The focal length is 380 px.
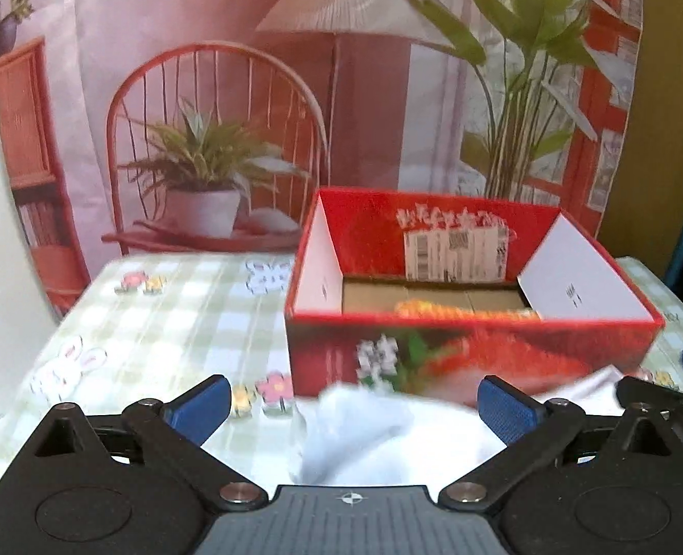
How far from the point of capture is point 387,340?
248 mm

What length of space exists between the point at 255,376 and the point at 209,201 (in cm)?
37.6

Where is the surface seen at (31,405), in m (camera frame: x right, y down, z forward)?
(-0.333, 0.133, 0.295)

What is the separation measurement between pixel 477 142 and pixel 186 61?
1.541 ft

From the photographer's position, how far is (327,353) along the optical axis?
25.7 cm

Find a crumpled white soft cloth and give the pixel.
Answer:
[375, 428]

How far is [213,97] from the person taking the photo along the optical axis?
53.1 cm

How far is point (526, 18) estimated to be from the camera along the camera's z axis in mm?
425

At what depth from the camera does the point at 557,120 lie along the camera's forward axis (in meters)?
0.505

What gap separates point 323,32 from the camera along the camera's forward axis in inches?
18.55

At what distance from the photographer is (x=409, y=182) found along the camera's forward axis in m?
0.594

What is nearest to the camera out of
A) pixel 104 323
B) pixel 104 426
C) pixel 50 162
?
pixel 104 426

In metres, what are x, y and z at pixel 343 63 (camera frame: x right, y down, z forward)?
(0.001, -0.309, 0.496)

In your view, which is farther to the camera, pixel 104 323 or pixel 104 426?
pixel 104 323

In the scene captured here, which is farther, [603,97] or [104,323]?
[603,97]

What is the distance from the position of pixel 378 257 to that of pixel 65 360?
0.399 m

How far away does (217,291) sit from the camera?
47.7 cm

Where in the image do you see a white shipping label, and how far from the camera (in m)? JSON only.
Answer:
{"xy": [455, 254], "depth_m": 0.456}

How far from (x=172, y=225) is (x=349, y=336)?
0.536m
